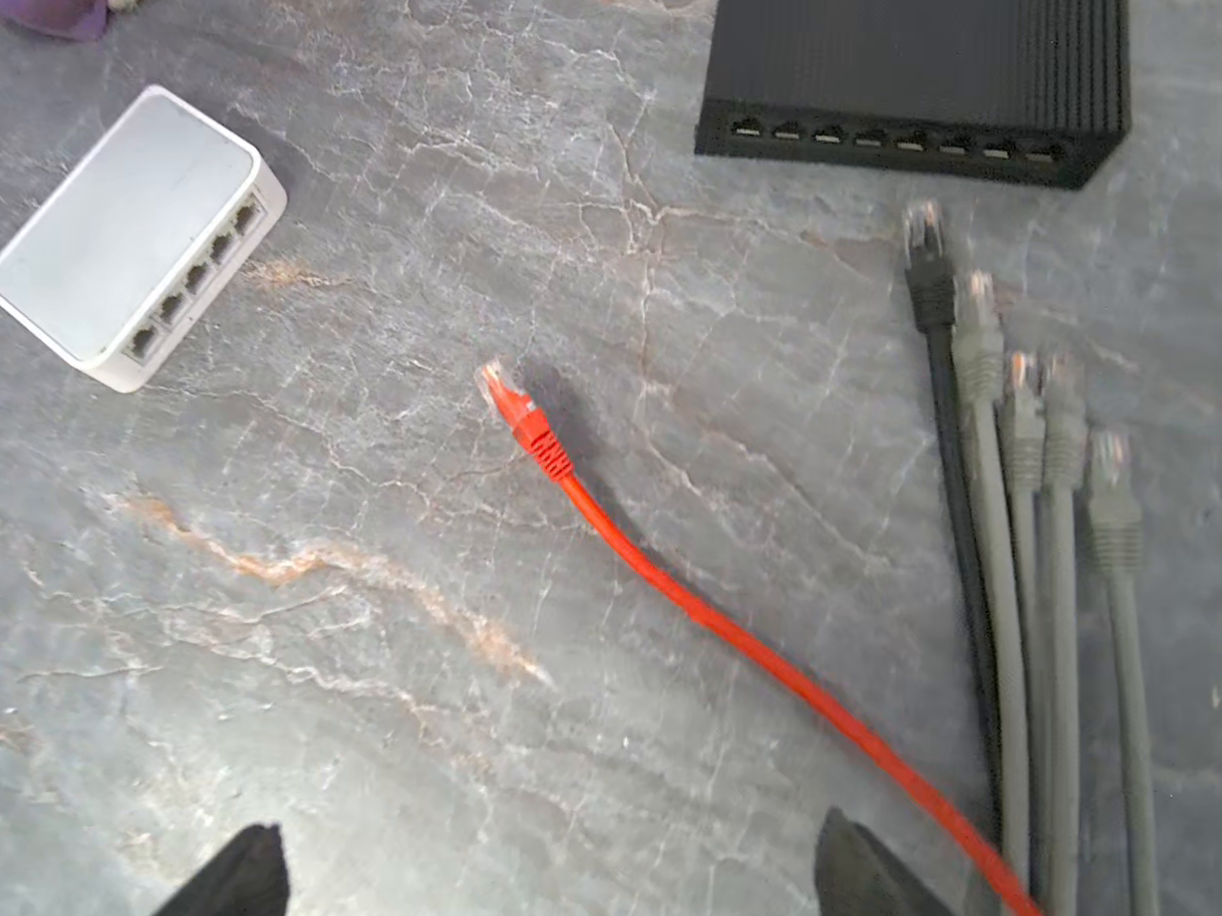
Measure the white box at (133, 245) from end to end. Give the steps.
Real size ≈ 10.4 cm
Endpoints: (48, 346), (230, 132)
Apparent size = √((230 − 48)² + (346 − 132)²) = 281 px
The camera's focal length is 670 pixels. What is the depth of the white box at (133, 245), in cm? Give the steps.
Depth = focal length × real size / apparent size = 670 × 10.4 / 281 = 24.8 cm
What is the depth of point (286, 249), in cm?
27.7
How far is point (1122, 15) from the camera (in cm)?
22.9
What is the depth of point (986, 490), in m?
0.21
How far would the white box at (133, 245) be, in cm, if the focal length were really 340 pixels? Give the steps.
Depth = focal length × real size / apparent size = 340 × 10.4 / 281 = 12.6 cm
